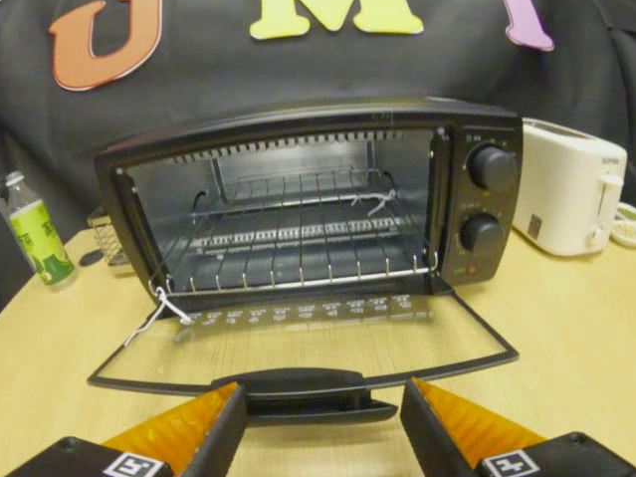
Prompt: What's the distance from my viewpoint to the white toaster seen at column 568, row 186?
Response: 27.1 centimetres

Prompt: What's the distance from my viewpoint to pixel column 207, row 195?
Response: 39.3 centimetres

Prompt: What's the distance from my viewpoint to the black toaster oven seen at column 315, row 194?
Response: 43.1 centimetres

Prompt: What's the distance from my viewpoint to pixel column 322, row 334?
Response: 26.3 centimetres

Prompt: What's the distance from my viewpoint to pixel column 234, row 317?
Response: 29.2 centimetres

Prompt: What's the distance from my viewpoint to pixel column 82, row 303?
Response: 33.5 centimetres

